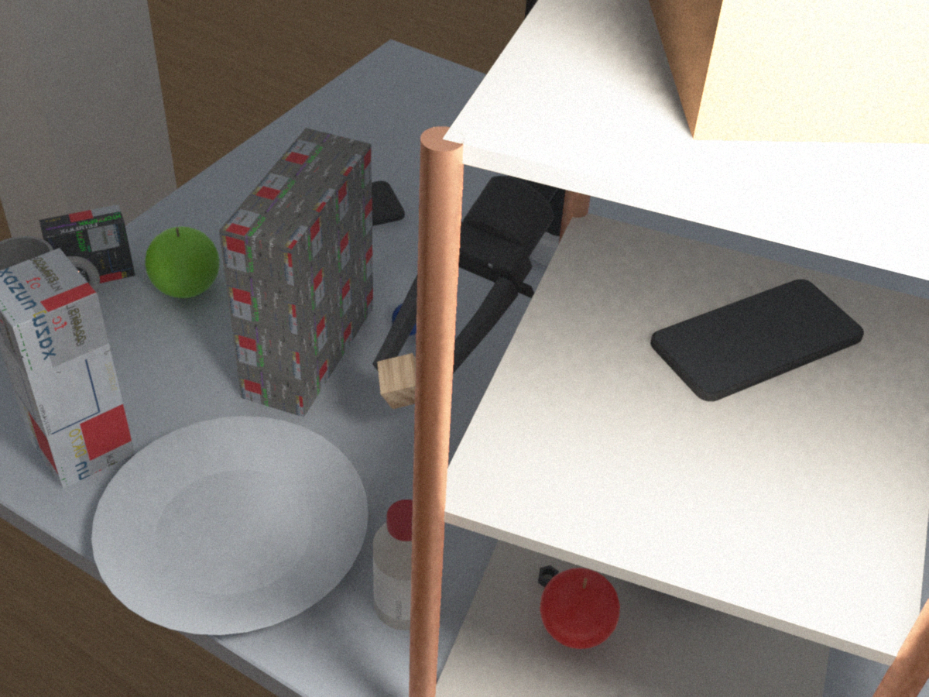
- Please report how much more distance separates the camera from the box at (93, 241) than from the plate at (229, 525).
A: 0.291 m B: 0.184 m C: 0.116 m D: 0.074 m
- B
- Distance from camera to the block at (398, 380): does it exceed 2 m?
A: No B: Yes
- A
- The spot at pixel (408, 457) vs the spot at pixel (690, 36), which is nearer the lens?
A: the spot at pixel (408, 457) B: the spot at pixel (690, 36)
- B
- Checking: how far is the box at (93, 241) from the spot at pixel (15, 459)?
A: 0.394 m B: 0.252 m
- B
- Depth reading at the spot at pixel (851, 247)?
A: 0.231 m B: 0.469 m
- B
